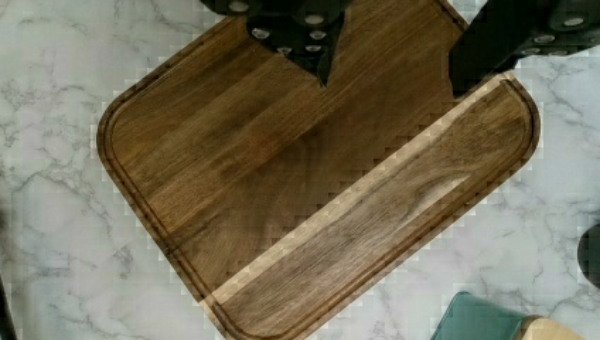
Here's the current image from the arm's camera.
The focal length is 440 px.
I want to know how far the cutting board at x=312, y=176 is from the camera. Reply in plain English. -> Close to 17.4 inches.
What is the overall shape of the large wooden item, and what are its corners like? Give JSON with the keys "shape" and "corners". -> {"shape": "rectangle", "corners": "rounded"}
Depth estimate for point x=449, y=184, please. Reply in plain English. -> It's about 17.3 inches away.
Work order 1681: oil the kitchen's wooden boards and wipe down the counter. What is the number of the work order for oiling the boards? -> Work order 1681
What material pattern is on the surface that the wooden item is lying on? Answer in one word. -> Marble
How far off is point x=286, y=264 from whoever took this picture? Reply in plain English. -> Close to 17.0 inches.
depth from camera for the tabletop at x=57, y=91
Reply in plain English. -> Looks like 18.5 inches.
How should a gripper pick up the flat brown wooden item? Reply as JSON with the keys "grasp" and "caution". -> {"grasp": "close the jaws on opposite faces at one edge, getting under the rim first", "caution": "hold it firmly and lift slowly so it doesn't tip or slip"}
